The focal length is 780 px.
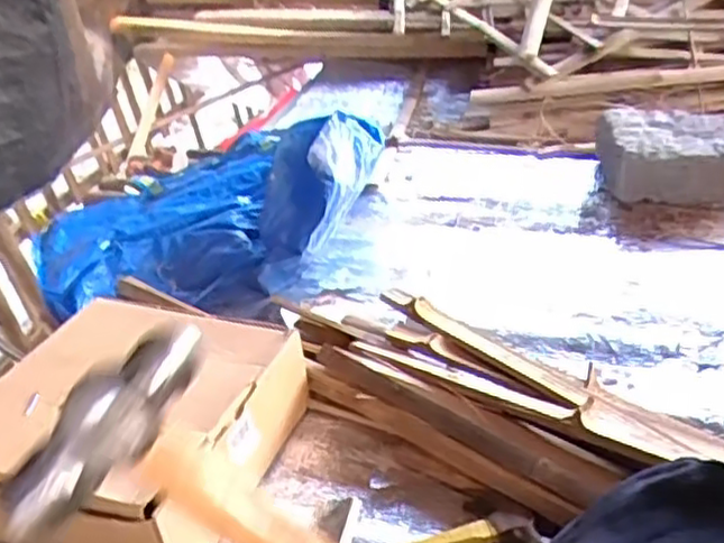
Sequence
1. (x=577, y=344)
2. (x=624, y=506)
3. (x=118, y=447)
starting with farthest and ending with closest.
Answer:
(x=577, y=344), (x=624, y=506), (x=118, y=447)

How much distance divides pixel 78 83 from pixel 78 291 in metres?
0.66

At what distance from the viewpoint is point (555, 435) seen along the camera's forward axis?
0.70 metres

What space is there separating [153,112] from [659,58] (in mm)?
1295

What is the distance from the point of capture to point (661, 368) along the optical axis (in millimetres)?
817

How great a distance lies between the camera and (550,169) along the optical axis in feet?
3.84

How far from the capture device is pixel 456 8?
1469 millimetres

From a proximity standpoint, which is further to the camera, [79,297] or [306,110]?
[306,110]

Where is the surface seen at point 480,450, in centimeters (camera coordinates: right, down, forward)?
(11.1, 16.7, 71.7)

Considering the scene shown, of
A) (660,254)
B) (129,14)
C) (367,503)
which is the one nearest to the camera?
(367,503)

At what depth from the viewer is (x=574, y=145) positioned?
1.21m

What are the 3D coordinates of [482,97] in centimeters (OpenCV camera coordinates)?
(21.4, -31.1, 137.0)

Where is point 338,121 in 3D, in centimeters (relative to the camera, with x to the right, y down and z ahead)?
(-3.1, -19.9, 103.1)

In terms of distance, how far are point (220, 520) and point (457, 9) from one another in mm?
1363

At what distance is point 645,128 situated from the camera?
43.03 inches

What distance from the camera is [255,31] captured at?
180.1 cm

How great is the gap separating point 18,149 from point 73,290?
21.74 inches

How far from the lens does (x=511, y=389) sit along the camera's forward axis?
0.74 meters

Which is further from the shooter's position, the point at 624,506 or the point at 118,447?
the point at 624,506

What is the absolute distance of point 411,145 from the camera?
53.31 inches

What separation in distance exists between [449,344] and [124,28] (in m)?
1.36

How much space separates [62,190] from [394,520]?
1375 mm

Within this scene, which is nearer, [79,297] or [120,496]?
[120,496]
